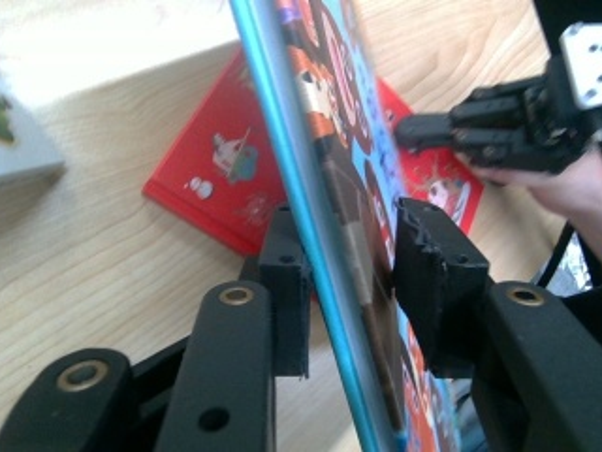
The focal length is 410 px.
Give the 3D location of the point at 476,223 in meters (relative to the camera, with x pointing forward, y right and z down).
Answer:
(0.387, 0.169, -0.003)

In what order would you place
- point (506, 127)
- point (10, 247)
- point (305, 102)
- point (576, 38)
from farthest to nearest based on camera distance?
point (506, 127), point (576, 38), point (10, 247), point (305, 102)

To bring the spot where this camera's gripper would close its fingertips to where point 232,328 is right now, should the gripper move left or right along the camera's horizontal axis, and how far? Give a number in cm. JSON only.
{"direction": "left", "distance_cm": 2.4}

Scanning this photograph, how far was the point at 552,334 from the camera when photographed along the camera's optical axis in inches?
2.41

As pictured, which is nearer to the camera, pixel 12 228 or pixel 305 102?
pixel 305 102

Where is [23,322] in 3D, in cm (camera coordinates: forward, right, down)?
(20.1, -13.5, 4.7)

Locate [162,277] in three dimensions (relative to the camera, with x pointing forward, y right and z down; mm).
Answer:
(236, -79, 30)

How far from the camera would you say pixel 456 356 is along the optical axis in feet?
0.267

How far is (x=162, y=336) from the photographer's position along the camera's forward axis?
0.234 m

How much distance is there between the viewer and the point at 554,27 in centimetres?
48.5

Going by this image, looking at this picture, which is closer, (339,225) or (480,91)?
(339,225)

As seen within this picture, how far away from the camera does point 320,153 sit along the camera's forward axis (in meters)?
0.078

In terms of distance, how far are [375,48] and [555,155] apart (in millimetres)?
161

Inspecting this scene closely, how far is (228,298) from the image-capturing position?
7.4 centimetres

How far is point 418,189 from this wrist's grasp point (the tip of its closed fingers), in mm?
238

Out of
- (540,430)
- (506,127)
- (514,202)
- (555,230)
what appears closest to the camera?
(540,430)

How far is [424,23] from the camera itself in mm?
365

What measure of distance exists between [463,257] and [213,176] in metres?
0.187

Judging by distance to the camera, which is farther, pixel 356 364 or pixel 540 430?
pixel 356 364

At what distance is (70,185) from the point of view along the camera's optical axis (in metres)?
0.215

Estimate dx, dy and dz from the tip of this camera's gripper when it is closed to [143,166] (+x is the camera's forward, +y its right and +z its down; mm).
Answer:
(121, -102, -41)

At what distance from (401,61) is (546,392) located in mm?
342

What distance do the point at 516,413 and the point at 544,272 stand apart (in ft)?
1.461

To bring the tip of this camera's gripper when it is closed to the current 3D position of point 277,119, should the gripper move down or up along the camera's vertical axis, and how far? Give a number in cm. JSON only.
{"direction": "up", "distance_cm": 2.7}

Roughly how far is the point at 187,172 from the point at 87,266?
2.85 inches

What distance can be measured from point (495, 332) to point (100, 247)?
207 mm

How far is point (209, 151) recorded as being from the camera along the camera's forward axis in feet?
0.795
